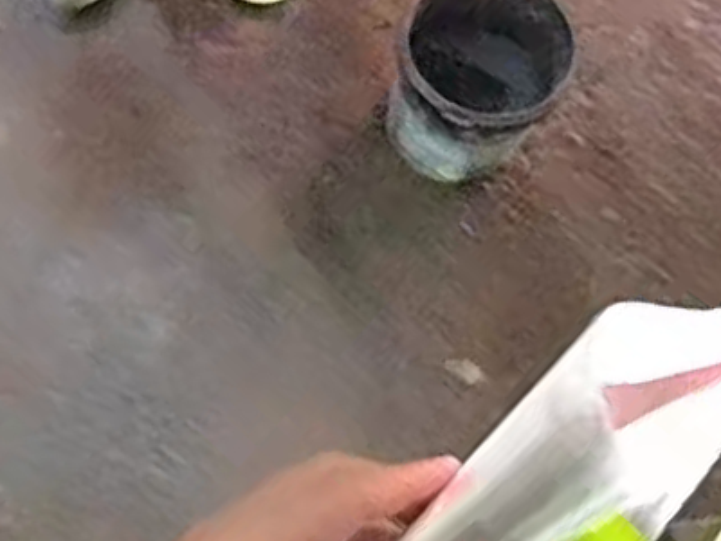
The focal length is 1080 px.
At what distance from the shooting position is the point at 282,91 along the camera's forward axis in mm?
1720

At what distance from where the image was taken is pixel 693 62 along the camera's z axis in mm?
1802

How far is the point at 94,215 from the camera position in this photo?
1593 mm

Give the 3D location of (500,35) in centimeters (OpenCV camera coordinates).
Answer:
(17.9, -31.6, 148.4)

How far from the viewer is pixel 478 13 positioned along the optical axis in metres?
1.49

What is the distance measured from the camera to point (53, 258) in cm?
155.8

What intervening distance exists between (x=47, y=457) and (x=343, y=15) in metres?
0.83

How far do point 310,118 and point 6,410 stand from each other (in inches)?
25.66

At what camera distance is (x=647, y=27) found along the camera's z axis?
181.0 centimetres

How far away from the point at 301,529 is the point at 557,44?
3.952ft

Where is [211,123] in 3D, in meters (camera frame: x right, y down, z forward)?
(-0.239, -0.234, 1.688)

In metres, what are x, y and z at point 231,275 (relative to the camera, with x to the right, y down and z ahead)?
(-0.189, 0.006, 1.539)

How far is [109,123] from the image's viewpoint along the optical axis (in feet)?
5.43

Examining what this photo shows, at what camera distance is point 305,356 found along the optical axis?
1.47 meters

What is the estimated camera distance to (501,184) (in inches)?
65.09
